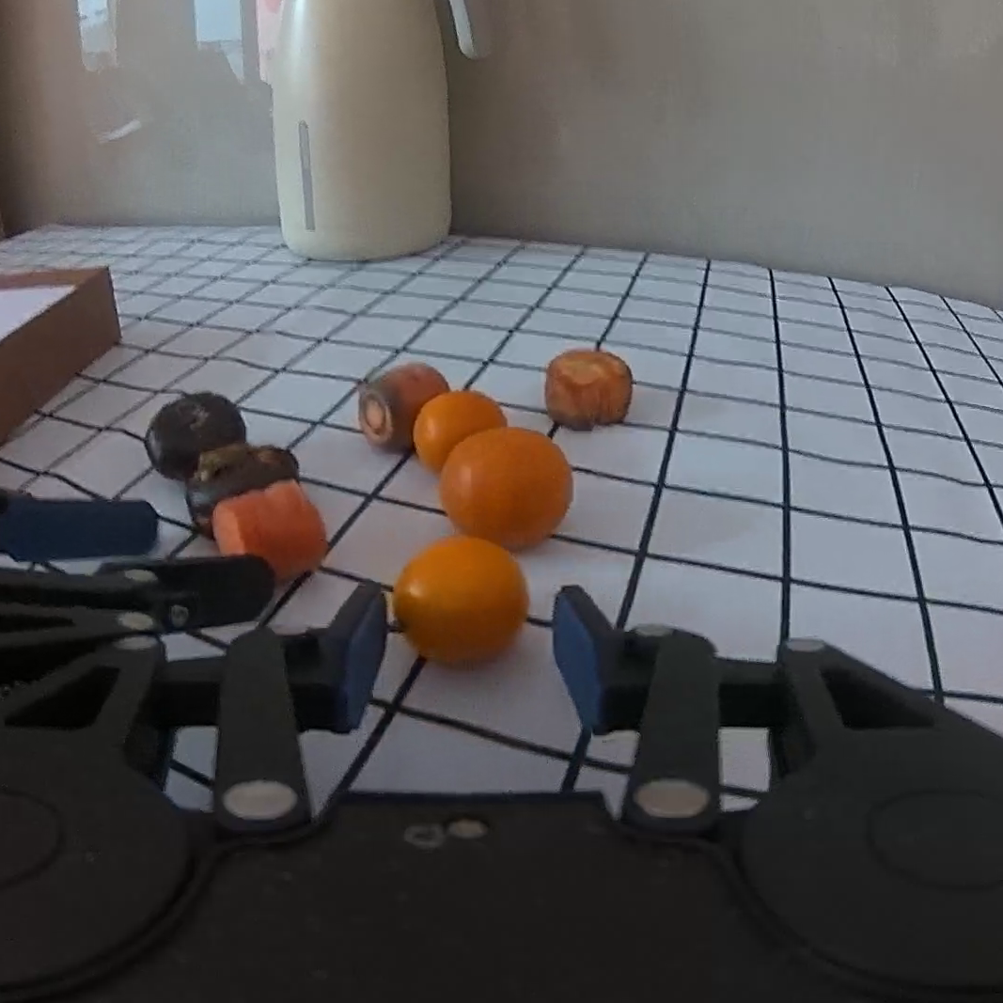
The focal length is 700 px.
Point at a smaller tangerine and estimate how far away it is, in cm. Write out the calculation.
Pixel: (451, 416)
Edges: (415, 448), (490, 397)
Span in the image = √((490 − 415)² + (448 − 397)²) = 91 px
True span ≈ 3.1 cm
Distance = focal length × true span / span in the image = 700 × 3.1 / 91 = 23.8 cm
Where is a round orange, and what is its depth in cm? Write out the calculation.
Pixel: (462, 594)
Edges: (406, 634), (519, 568)
Span in the image = √((519 − 406)² + (634 − 568)²) = 131 px
True span ≈ 2.9 cm
Distance = focal length × true span / span in the image = 700 × 2.9 / 131 = 15.5 cm
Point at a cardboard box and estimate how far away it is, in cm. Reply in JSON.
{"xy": [3, 344], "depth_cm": 27.5}
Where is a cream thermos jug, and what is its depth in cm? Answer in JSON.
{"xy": [357, 64], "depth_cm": 42.5}
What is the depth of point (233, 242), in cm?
56.1
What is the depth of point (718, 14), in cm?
41.7
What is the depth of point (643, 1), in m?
0.432
